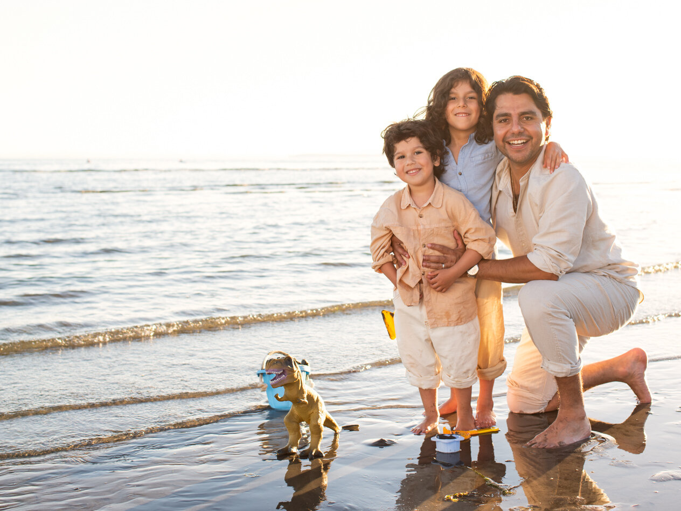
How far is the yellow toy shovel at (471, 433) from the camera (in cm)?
376.0
